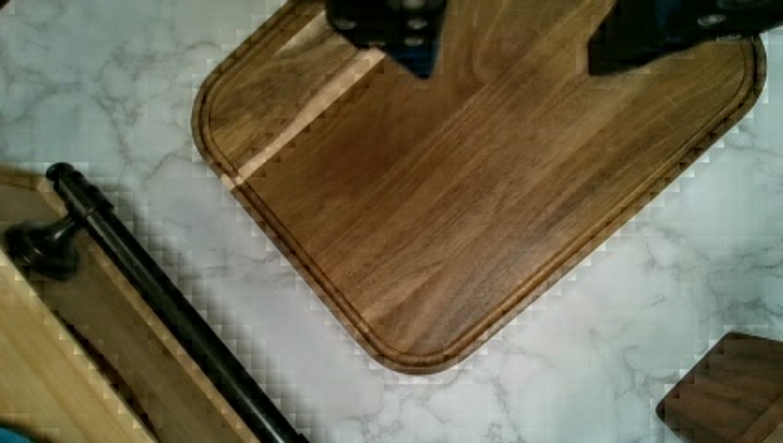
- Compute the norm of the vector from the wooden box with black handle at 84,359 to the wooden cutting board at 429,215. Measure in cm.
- 25.2 cm
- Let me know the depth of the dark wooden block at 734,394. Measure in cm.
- 36.9 cm
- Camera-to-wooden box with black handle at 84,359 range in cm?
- 34.3 cm
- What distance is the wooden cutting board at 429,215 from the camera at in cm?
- 44.8 cm
